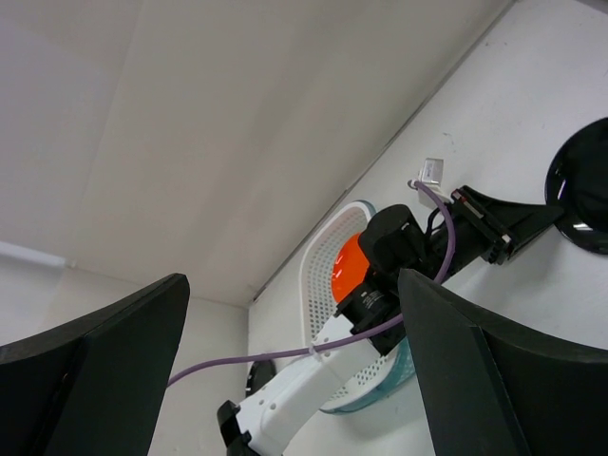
The bin at (x=323, y=275) appears at a camera distance of 81.7 centimetres.
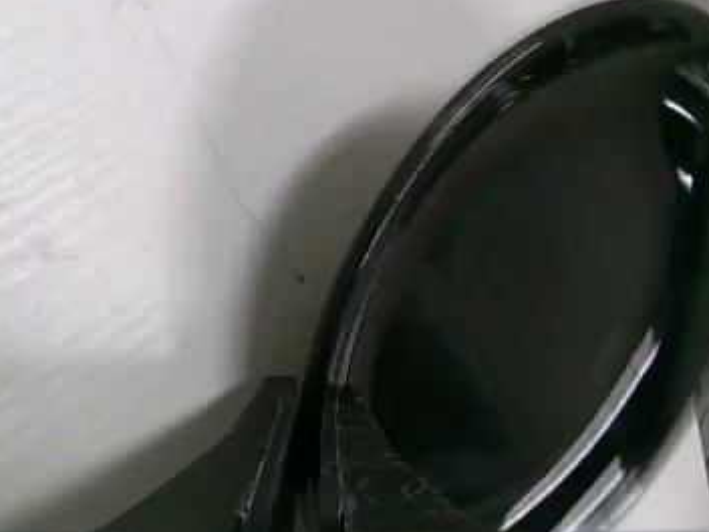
The plate at (x=558, y=260) appears at a camera distance of 18.3 centimetres.
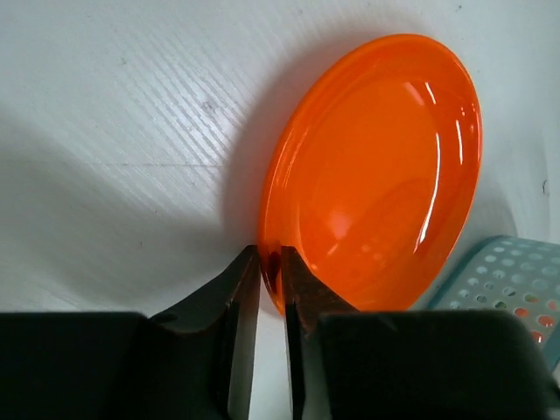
The spot at (x=87, y=201) appears at a camera distance of 10.8 centimetres.
